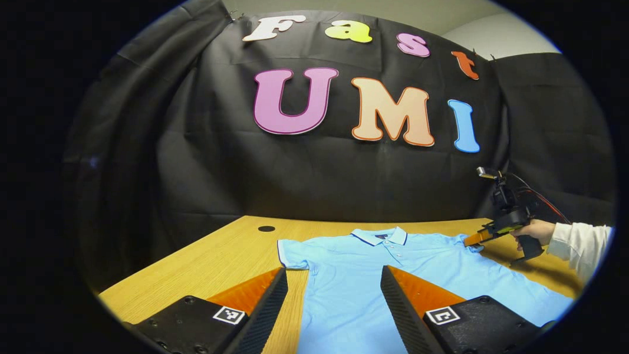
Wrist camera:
how far between the light blue polo shirt at (x=366, y=281) and the wooden table at (x=219, y=259)
A. 8.9 centimeters B. 15.9 centimeters C. 4.9 centimeters D. 28.6 centimeters
Answer: D
how far between the spot at pixel (x=415, y=224) and the spot at pixel (x=304, y=245)
A. 21.4 centimeters B. 93.7 centimeters C. 195.8 centimeters D. 44.8 centimeters
Answer: D
how far between the spot at pixel (x=291, y=212) and the spot at pixel (x=218, y=130)
A. 89.7 centimeters B. 46.4 centimeters C. 12.4 centimeters D. 24.0 centimeters
Answer: B
how far between the spot at pixel (x=380, y=271) and the spot at pixel (x=434, y=103)
A. 73.1 centimeters B. 40.1 centimeters
Answer: A
Could you estimate how far the spot at pixel (x=380, y=271) is from the camera?
A. 44.4 centimeters B. 28.4 centimeters C. 11.6 centimeters D. 18.1 centimeters
Answer: B
